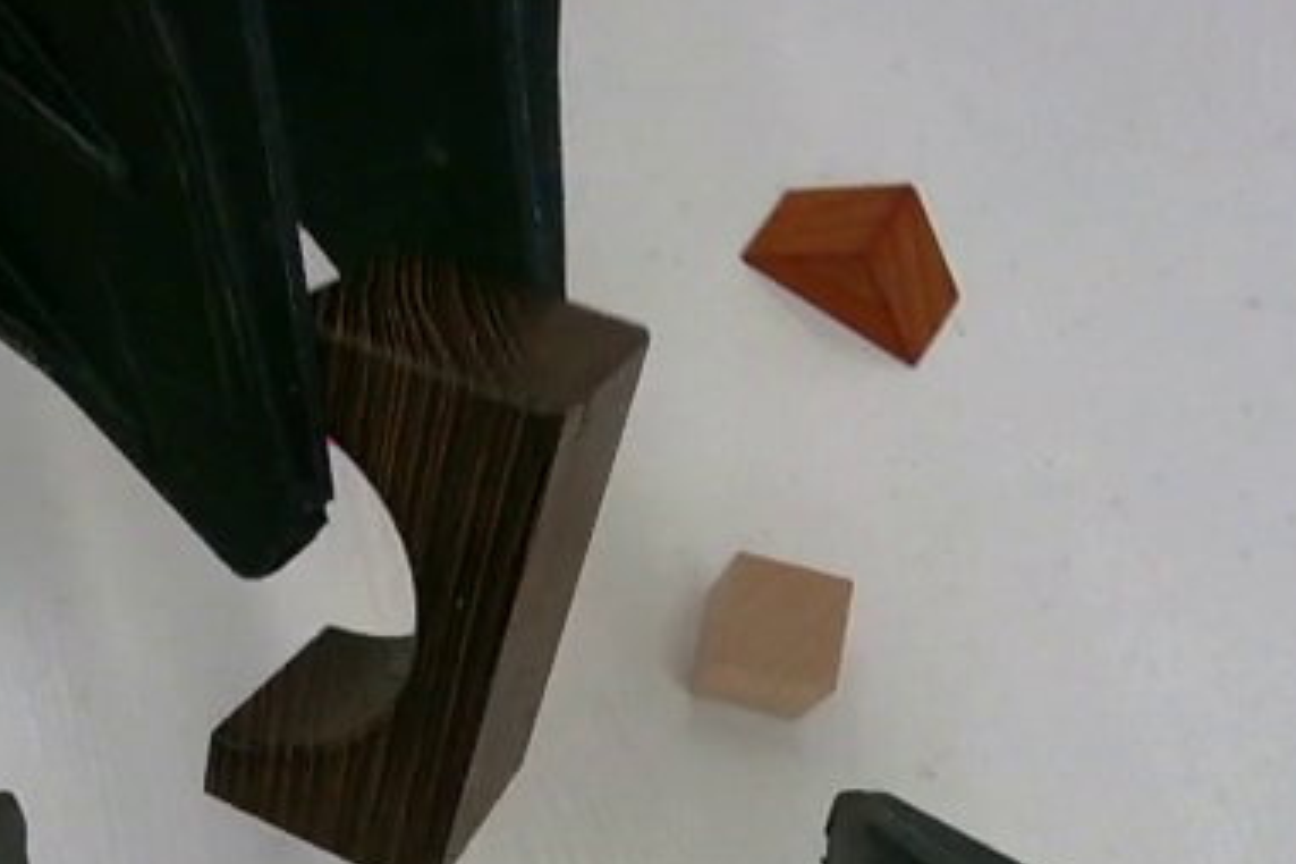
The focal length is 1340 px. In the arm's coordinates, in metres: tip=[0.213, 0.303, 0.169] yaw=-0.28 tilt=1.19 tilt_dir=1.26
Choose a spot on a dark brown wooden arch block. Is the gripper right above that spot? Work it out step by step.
Dark brown wooden arch block: pixel (457, 559)
Where the gripper would land: (436, 790)
Offset right in the image ≈ -0.001 m
Offset up in the image ≈ 0.016 m
Image right, in the arm's axes = (cos(yaw), sin(yaw)) = (cos(-0.28), sin(-0.28)) = (0.961, -0.276)
Image up, in the arm's axes = (-sin(yaw), cos(yaw)) = (0.276, 0.961)
Move = offset right * image right + offset up * image up = -0.001 * (0.961, -0.276) + 0.016 * (0.276, 0.961) = (0.003, 0.016) m
Goal = tip + move = (0.213, 0.303) + (0.003, 0.016) = (0.216, 0.319) m
Length of the move = sqrt(0.003^2 + 0.016^2) = 0.016 m
Lined up (within 0.02 m)? 0.016 < 0.02, so yes
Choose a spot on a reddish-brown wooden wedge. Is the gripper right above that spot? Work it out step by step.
Reddish-brown wooden wedge: pixel (855, 267)
Where the gripper would land: (436, 790)
Offset right in the image ≈ 0.123 m
Offset up in the image ≈ 0.176 m
Image right, in the arm's axes = (cos(yaw), sin(yaw)) = (cos(-0.28), sin(-0.28)) = (0.961, -0.276)
Image up, in the arm's axes = (-sin(yaw), cos(yaw)) = (0.276, 0.961)
Move = offset right * image right + offset up * image up = 0.123 * (0.961, -0.276) + 0.176 * (0.276, 0.961) = (0.167, 0.135) m
Goal = tip + move = (0.213, 0.303) + (0.167, 0.135) = (0.380, 0.438) m
Length of the move = sqrt(0.167^2 + 0.135^2) = 0.215 m
Lined up (within 0.02 m)? 0.215 >= 0.02, so no
